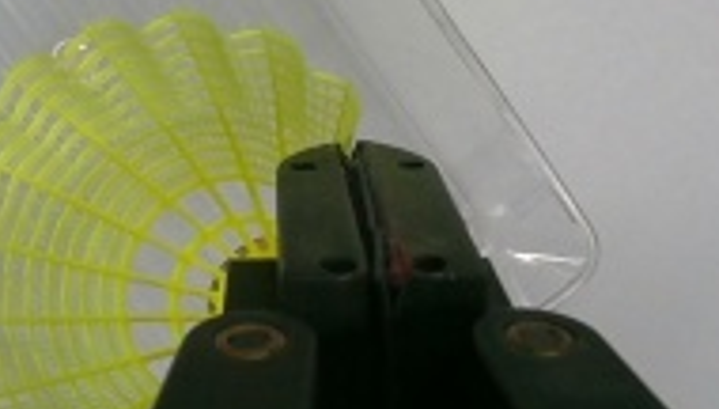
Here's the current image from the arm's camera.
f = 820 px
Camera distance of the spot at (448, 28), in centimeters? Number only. 28.2
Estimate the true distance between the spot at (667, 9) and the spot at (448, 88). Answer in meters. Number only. 0.085
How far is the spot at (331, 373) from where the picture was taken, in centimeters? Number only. 8.9
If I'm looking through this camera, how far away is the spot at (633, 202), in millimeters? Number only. 302
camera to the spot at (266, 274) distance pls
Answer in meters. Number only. 0.100
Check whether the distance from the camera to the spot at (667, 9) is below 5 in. no
